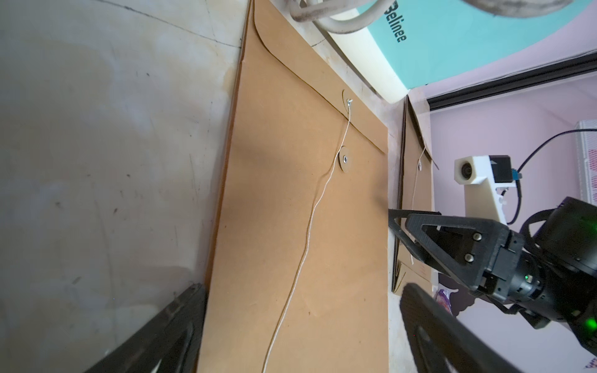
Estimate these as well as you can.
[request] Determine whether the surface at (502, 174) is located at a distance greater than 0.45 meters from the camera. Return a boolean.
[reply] False
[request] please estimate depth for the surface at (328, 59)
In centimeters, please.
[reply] 19.2
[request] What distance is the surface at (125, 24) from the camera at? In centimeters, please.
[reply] 7.8
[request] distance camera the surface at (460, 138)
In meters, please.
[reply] 0.625
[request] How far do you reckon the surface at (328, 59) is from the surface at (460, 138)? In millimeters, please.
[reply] 627
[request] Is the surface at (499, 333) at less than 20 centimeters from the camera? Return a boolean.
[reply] False
